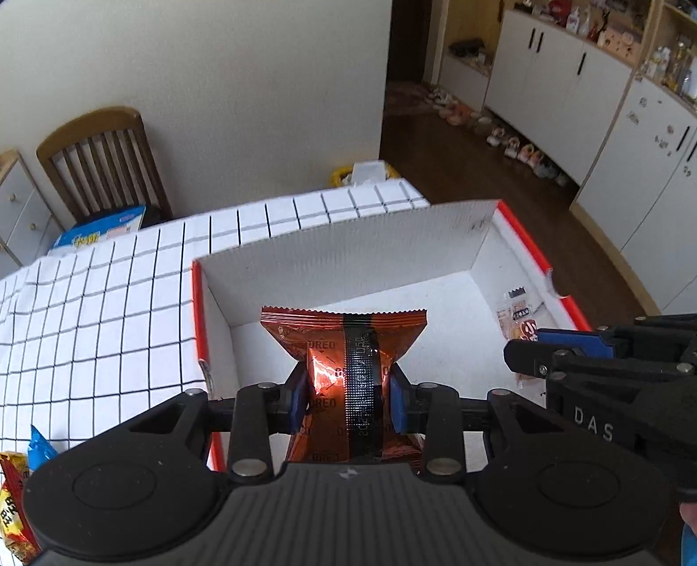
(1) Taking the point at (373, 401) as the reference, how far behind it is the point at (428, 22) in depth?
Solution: 195.0 centimetres
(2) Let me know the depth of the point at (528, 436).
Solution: 6.5 centimetres
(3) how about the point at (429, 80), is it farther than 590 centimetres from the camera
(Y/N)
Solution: N
